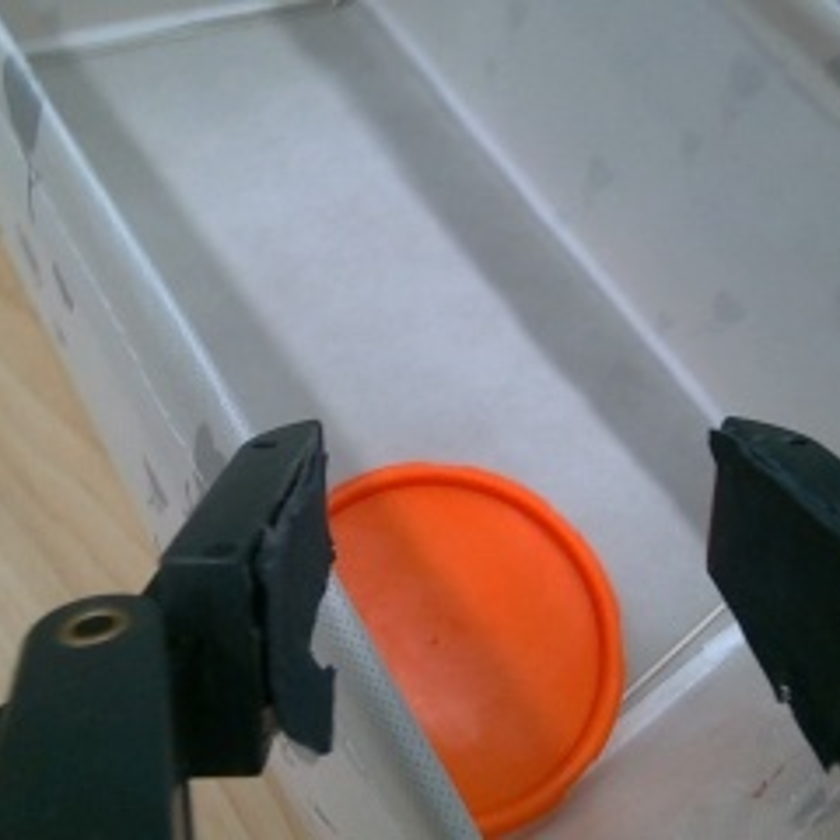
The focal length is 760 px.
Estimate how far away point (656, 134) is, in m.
0.37
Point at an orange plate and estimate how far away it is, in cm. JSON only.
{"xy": [470, 572], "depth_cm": 32.1}
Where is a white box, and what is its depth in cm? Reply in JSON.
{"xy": [516, 232], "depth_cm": 43.5}
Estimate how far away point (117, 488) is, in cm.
31.7
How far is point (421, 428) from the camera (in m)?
0.36
